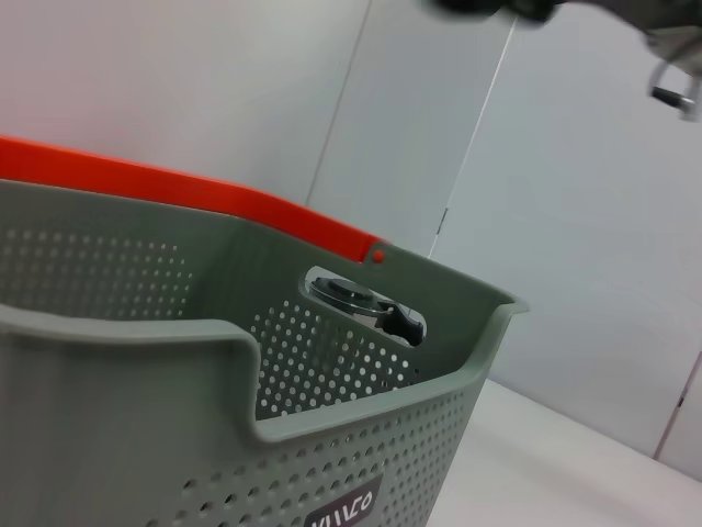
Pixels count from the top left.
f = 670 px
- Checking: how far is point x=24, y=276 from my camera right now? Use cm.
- about 40.9 cm
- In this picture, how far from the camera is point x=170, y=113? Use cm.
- about 50.1 cm
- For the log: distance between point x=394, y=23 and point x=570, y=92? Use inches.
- about 13.5 in
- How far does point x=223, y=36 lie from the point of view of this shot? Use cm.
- about 51.4 cm
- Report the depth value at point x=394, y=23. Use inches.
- about 27.6 in
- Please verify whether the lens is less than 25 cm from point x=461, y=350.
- no
